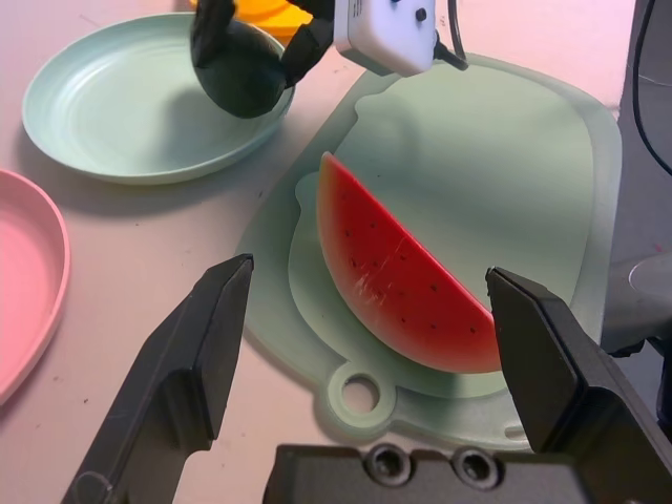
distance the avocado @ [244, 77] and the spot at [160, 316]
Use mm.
157 mm
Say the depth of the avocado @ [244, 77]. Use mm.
264 mm
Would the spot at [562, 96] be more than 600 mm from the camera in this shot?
no
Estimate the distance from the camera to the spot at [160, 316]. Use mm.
217 mm
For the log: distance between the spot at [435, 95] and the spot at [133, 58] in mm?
242 mm
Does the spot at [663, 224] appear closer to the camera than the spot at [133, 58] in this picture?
no
